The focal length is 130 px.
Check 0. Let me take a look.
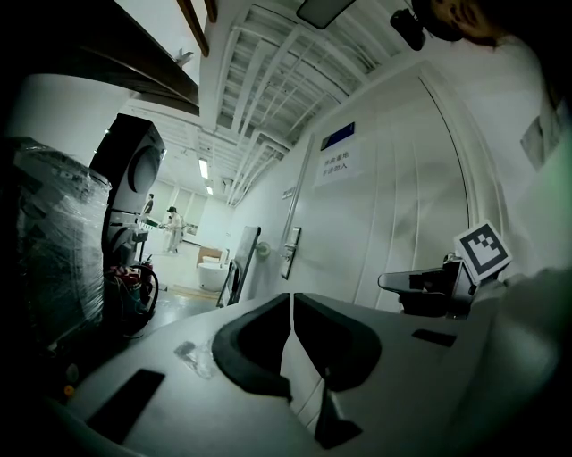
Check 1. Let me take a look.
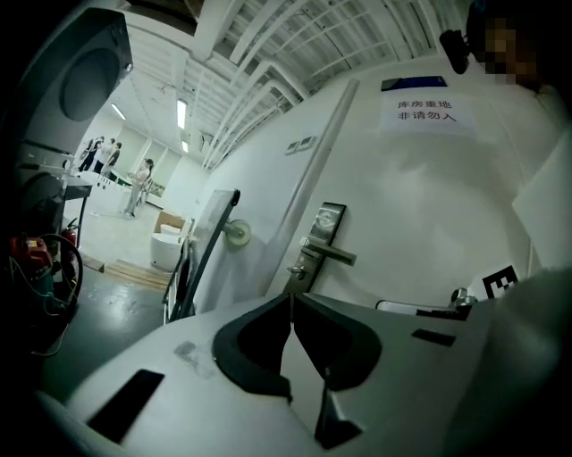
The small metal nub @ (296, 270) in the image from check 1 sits 34 centimetres from the camera.
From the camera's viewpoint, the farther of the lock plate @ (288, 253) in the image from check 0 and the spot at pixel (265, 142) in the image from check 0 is the spot at pixel (265, 142) in the image from check 0.
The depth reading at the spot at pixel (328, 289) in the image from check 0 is 53 centimetres.
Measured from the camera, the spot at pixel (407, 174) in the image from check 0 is 37 centimetres away.
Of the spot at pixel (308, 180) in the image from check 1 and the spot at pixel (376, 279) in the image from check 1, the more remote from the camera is the spot at pixel (308, 180) in the image from check 1.
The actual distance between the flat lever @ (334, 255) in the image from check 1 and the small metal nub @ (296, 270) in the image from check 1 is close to 13 centimetres.
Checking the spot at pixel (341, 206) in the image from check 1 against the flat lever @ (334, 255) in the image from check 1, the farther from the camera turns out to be the spot at pixel (341, 206) in the image from check 1.
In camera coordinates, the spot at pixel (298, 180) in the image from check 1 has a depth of 51 centimetres.
